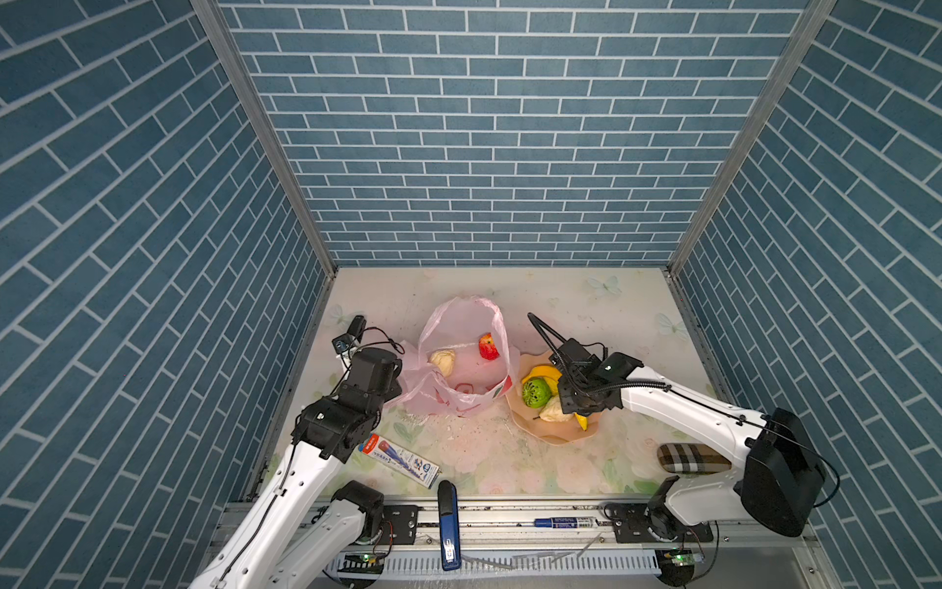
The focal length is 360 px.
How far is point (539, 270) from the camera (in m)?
1.247
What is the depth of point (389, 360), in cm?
56.5
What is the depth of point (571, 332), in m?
1.070
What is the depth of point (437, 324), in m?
0.843
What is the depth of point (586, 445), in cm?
86.4
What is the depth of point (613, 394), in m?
0.595
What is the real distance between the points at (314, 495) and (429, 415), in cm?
44.2
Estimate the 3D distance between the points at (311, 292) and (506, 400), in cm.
72.6
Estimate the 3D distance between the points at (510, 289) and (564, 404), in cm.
50.7
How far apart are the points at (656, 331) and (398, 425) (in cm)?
78.2
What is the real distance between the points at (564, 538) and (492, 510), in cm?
15.8
